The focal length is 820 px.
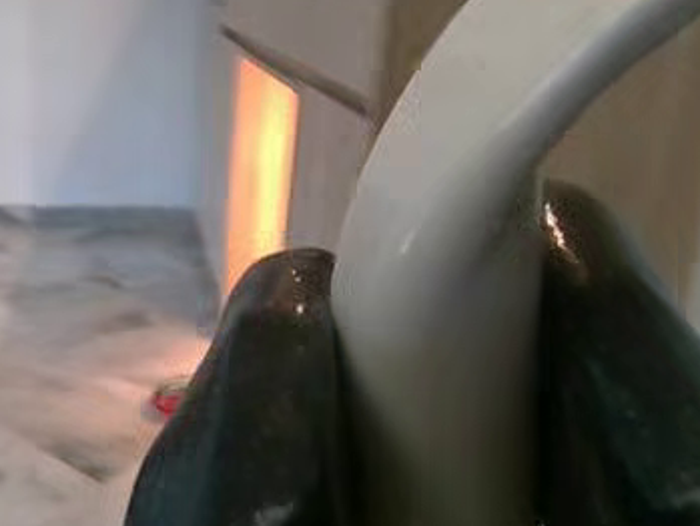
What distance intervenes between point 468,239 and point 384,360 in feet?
0.045

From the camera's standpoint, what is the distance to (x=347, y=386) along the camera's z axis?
0.249ft

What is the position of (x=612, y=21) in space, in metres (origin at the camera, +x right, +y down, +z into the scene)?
(0.020, -0.018, 0.061)

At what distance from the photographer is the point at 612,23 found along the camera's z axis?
61mm

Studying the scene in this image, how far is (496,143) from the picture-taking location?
0.065 meters

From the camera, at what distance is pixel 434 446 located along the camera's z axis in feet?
0.243

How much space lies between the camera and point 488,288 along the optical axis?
0.224 ft

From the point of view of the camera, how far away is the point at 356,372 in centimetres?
7.5

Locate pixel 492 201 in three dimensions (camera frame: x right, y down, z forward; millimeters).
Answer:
(11, -5, 65)

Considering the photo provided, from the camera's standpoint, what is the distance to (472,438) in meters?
0.074

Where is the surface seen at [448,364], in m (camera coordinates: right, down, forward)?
(0.008, 0.009, 0.070)

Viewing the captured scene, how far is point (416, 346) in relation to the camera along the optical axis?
0.229ft

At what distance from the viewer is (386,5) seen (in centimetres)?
83.0
